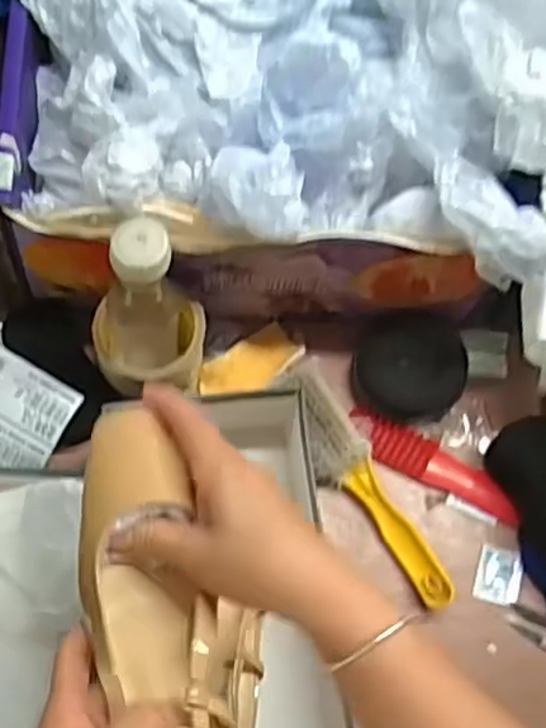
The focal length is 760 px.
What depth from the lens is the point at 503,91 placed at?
589 mm

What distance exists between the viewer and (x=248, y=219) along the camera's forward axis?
1.814 ft

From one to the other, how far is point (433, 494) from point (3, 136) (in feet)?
1.454

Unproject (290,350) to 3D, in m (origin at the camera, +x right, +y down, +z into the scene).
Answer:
(0.012, -0.006, 0.709)

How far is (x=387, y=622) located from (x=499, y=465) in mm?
366

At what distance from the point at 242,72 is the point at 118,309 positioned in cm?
20.6

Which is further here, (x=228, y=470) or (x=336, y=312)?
(x=336, y=312)

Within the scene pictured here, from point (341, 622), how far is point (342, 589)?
15 millimetres

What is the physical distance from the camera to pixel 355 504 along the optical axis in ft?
2.143

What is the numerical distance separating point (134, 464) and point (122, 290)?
0.190 m

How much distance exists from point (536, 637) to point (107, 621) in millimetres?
410

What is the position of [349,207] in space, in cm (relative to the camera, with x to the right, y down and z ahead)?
(5.3, -11.2, 65.7)

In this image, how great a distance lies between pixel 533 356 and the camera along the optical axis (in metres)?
0.636

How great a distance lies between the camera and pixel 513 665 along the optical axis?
2.032 ft

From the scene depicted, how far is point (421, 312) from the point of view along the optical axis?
67.8cm

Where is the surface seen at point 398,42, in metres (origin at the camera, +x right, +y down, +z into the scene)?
(0.084, -0.224, 0.663)

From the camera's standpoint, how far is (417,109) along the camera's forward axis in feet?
2.039

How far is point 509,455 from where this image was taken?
0.671m

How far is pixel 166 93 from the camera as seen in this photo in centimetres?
61.1

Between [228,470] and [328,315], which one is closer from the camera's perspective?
[228,470]
